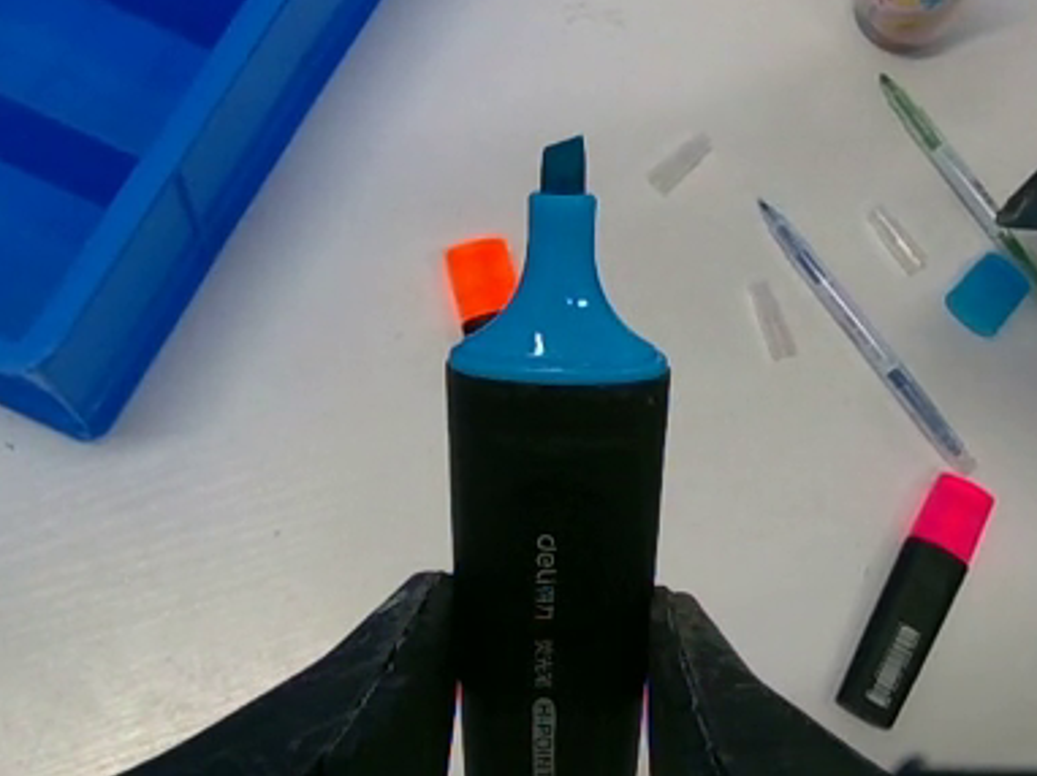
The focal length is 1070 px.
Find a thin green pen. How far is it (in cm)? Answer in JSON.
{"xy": [916, 123], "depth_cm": 48.8}
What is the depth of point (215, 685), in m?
0.373
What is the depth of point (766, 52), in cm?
48.8
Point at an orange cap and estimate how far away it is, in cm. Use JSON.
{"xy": [481, 272], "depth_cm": 41.8}
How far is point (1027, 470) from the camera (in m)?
0.452
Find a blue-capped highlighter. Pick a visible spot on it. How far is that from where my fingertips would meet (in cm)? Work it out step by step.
Where the fingertips would meet: pixel (551, 607), depth ≈ 14.9 cm
Blue-capped highlighter: pixel (555, 383), depth ≈ 12.7 cm
Forward = object depth - fingertip depth = 12.7 - 14.9 = -2.2 cm
Right of the fingertips ≈ 0.1 cm
Down from the fingertips ≈ -2.9 cm
Distance = √(forward² + right² + down²) = √((-2.2)² + 0.1² + (-2.9)²) = 3.6 cm
